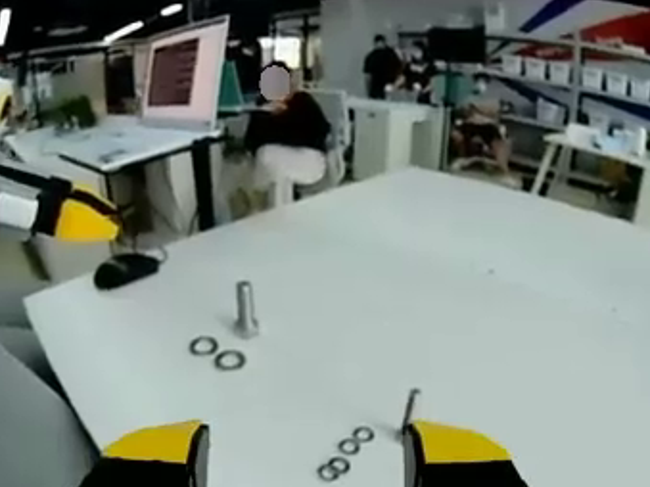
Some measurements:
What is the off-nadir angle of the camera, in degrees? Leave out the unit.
66
